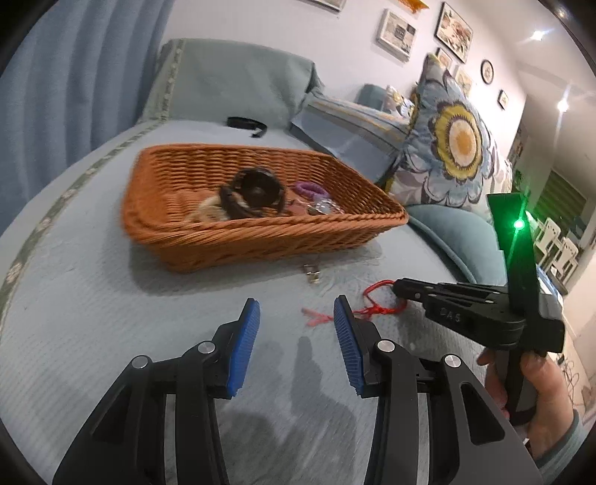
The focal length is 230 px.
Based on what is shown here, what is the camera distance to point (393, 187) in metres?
0.446

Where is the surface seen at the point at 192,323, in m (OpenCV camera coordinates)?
(-0.073, 0.053, 0.141)

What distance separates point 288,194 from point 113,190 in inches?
10.11

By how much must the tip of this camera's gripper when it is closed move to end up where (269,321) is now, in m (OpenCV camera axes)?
(-0.020, 0.020, 0.031)

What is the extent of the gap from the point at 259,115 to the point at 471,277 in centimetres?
104.3

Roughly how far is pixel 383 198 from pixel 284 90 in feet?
3.207

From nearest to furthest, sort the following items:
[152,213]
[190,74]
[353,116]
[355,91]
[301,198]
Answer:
[152,213] < [301,198] < [353,116] < [190,74] < [355,91]

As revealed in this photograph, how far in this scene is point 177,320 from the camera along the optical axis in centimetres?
13.9

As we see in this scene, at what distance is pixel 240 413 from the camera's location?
10.3cm

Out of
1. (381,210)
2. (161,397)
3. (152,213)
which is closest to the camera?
(161,397)

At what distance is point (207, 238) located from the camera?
12.8 cm

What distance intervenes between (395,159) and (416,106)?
14.4 centimetres

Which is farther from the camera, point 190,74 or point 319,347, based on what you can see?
point 190,74

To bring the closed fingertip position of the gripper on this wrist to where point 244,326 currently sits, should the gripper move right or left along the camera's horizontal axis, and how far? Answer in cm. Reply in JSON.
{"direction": "left", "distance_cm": 2.3}

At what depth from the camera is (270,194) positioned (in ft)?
0.739

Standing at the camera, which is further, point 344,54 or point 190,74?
point 344,54

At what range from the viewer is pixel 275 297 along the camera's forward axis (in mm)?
181

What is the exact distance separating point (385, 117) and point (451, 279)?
513 millimetres

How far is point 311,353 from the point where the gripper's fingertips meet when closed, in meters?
0.045

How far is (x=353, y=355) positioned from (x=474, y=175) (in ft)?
1.811

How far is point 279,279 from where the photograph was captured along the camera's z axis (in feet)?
0.649

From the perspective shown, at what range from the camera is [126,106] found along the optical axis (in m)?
0.620

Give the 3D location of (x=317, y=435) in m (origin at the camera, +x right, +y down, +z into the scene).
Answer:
(0.012, 0.111, 0.102)

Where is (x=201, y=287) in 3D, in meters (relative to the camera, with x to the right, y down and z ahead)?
(-0.075, 0.032, 0.167)

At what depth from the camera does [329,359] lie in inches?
5.79

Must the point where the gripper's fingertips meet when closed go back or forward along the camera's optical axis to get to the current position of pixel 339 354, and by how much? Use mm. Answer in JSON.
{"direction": "forward", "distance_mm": 22}

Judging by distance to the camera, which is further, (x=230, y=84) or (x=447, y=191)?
(x=230, y=84)
